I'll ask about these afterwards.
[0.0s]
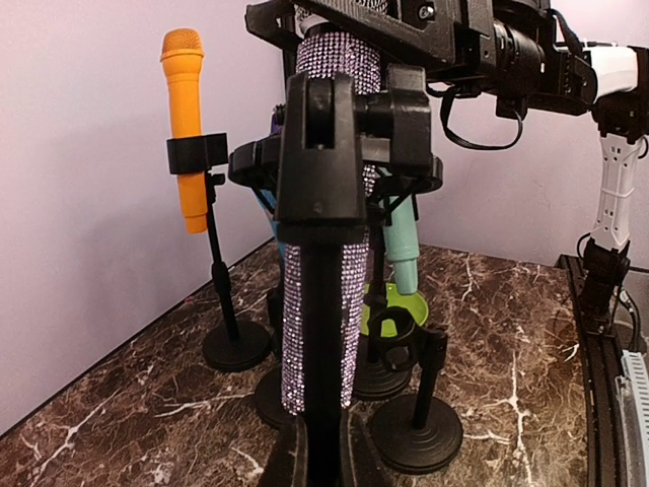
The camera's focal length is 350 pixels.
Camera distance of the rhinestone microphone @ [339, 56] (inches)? 5.3 inches
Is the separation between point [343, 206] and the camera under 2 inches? no
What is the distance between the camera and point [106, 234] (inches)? 19.7 inches
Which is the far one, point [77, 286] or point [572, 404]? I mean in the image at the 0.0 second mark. point [77, 286]
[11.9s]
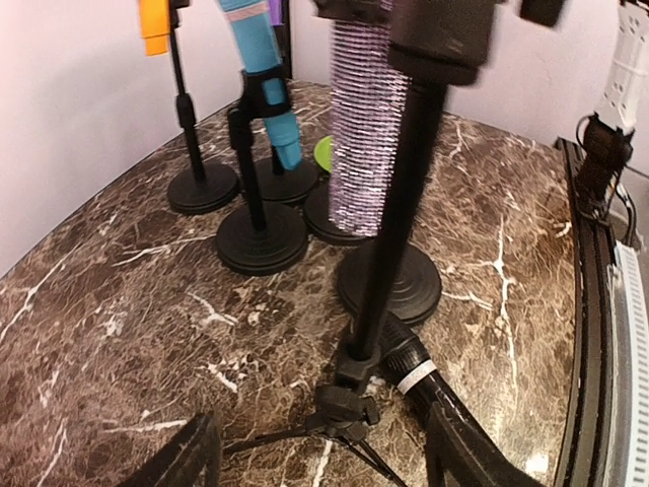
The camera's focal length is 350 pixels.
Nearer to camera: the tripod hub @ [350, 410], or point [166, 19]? the tripod hub @ [350, 410]
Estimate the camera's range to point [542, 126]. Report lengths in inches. 25.6 inches
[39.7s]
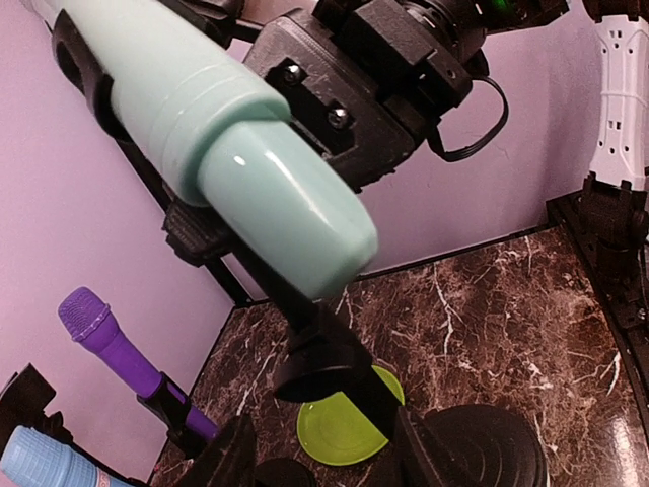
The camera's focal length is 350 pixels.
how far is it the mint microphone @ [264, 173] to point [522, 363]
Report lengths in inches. 16.6 inches
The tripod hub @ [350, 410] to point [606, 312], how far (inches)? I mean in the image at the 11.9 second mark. 15.4 inches
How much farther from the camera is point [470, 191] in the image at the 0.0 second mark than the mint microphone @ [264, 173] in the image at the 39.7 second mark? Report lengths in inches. 28.1 inches
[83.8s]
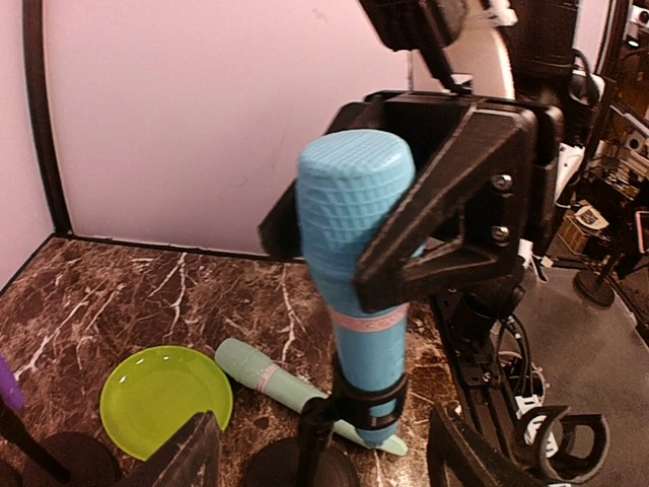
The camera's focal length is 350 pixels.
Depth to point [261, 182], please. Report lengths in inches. 23.0 inches
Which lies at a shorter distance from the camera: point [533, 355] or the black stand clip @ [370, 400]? the black stand clip @ [370, 400]
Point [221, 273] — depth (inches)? 21.2 inches
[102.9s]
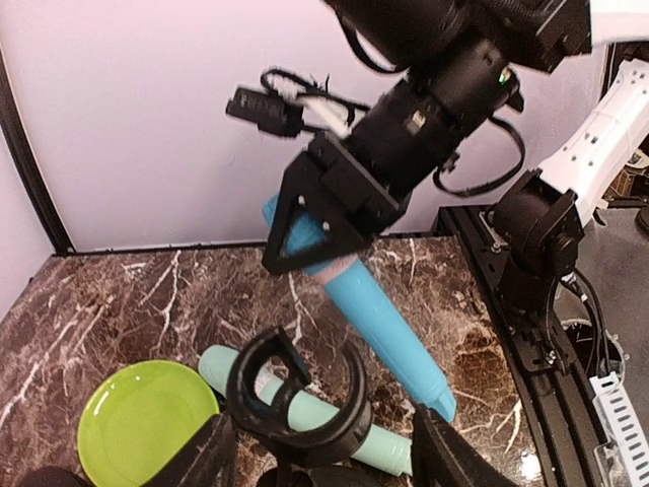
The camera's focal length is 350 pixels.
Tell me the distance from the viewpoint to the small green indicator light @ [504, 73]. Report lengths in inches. 6.3 inches
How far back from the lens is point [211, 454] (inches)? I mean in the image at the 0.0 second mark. 13.7 inches
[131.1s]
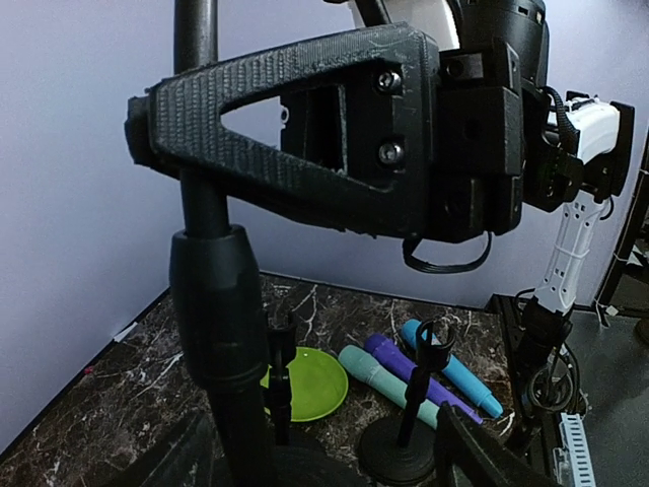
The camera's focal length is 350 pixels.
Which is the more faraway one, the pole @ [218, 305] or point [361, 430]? point [361, 430]
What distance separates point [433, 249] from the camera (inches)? 29.0 inches
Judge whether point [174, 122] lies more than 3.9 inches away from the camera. no
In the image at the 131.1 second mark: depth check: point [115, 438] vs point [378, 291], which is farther point [378, 291]
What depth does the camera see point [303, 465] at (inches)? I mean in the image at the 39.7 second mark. 15.2 inches
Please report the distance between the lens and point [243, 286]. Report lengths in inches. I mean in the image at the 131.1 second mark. 3.4 inches
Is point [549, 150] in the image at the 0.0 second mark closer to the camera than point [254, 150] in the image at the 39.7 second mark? no
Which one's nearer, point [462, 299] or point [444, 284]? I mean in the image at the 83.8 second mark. point [444, 284]
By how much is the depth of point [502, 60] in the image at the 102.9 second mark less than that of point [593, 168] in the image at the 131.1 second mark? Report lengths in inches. 6.7 inches
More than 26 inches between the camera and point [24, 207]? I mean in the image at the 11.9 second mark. no
